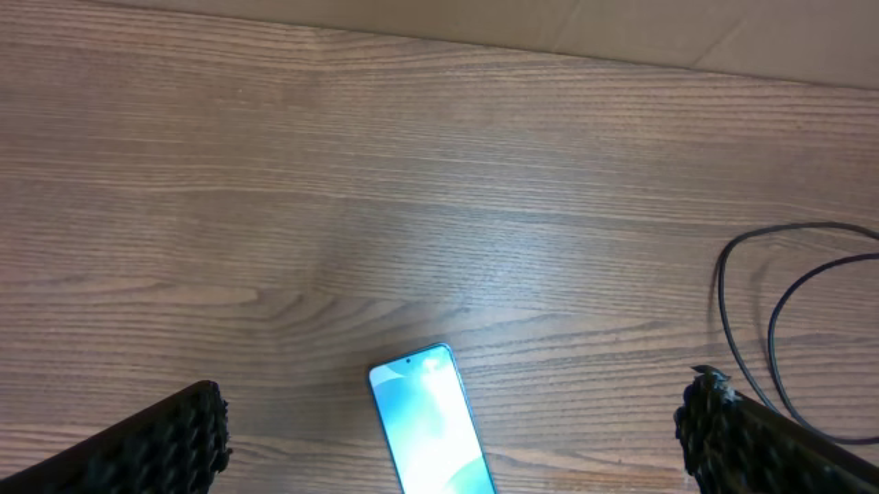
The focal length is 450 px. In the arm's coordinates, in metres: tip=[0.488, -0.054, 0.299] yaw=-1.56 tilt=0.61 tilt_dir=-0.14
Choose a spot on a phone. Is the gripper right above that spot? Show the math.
Phone: pixel (416, 384)
Where the gripper would land: (402, 337)
Gap right in the picture ~ 0.013 m
Gap up in the picture ~ -0.040 m
Picture right, in the arm's axes = (cos(yaw), sin(yaw)) = (cos(-1.56), sin(-1.56)) = (0.011, -1.000)
Picture up, in the arm's axes = (-sin(yaw), cos(yaw)) = (1.000, 0.011)
Move = gap right * picture right + gap up * picture up = 0.013 * (0.011, -1.000) + (-0.040) * (1.000, 0.011) = (-0.040, -0.013) m
Goal = tip + move = (0.488, -0.054) + (-0.040, -0.013) = (0.448, -0.067) m
Length of the move = sqrt((-0.040)**2 + (-0.013)**2) = 0.042 m
Lined up (within 0.02 m)? 0.042 >= 0.02, so no
